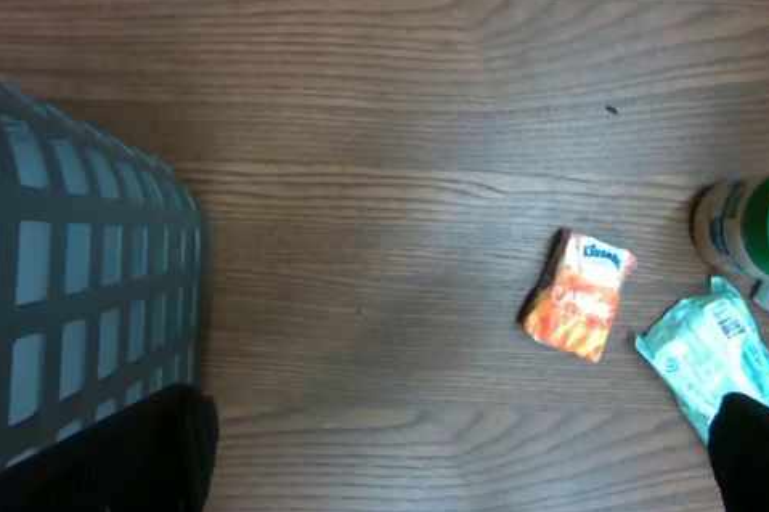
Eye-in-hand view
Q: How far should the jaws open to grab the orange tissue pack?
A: Approx. 4.9 cm
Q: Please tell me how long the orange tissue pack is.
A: Approx. 7.2 cm
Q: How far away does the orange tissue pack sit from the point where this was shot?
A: Approx. 32.7 cm
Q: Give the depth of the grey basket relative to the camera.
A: Approx. 19.3 cm
